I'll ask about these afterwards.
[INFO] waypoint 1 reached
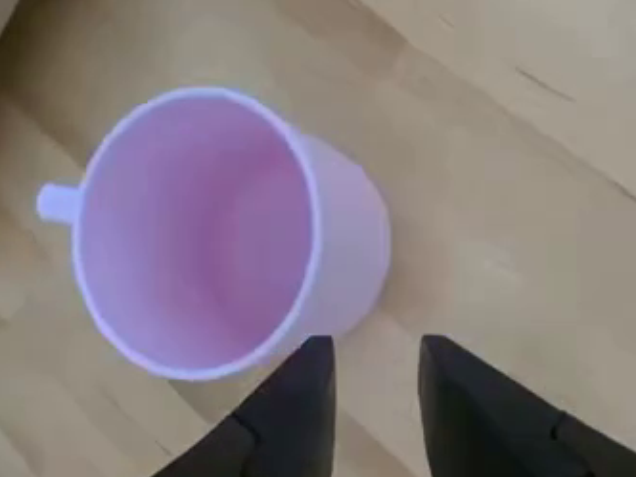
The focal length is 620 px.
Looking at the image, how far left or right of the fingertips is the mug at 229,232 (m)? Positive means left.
0.053
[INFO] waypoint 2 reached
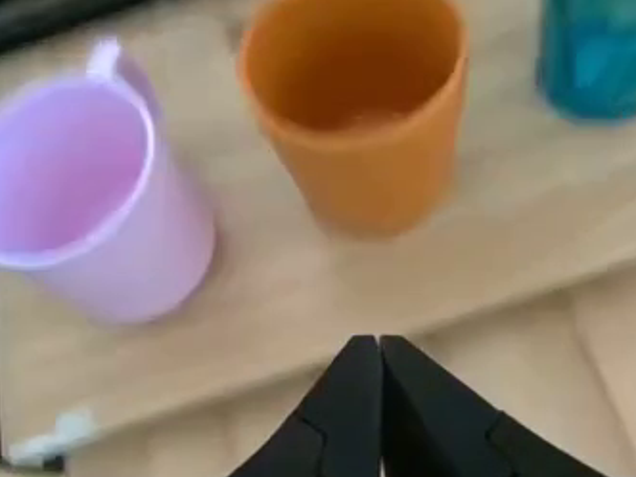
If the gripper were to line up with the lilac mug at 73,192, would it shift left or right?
left
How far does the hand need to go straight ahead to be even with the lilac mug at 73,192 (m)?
0.177
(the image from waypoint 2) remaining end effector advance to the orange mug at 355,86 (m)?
0.202
